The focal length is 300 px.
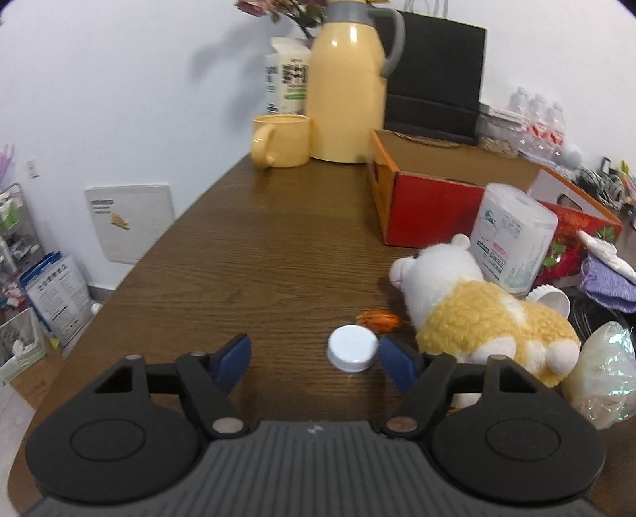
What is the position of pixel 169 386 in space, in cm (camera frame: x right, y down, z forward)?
(-5.0, 4.1, 8.7)

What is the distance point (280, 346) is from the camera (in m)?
0.177

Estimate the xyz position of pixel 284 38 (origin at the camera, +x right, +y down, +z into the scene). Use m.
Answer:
(-0.061, -0.440, 0.449)

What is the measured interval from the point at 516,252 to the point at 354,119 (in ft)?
1.161

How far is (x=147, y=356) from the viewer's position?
16.1 cm

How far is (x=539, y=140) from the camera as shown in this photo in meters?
0.555

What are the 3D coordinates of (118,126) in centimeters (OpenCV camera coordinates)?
(-62.3, -44.0, 70.8)

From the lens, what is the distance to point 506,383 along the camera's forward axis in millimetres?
80

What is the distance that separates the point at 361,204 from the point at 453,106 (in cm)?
39.1

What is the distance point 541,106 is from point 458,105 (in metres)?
0.310

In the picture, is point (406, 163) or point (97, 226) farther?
point (97, 226)

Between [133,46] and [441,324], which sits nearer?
[441,324]

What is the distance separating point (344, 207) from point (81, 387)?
12.21 inches

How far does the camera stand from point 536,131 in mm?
546

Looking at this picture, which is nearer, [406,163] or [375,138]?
[375,138]

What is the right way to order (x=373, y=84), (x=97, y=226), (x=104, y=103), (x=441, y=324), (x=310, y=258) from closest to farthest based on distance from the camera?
(x=441, y=324)
(x=310, y=258)
(x=373, y=84)
(x=104, y=103)
(x=97, y=226)

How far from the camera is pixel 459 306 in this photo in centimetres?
13.1

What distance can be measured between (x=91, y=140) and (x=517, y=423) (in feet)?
3.820

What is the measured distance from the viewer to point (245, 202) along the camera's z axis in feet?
1.126

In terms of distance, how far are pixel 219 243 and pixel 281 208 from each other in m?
0.093

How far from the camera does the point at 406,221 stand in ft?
0.833

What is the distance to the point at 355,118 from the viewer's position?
0.435 meters

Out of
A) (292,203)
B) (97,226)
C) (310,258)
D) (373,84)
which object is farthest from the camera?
(97,226)
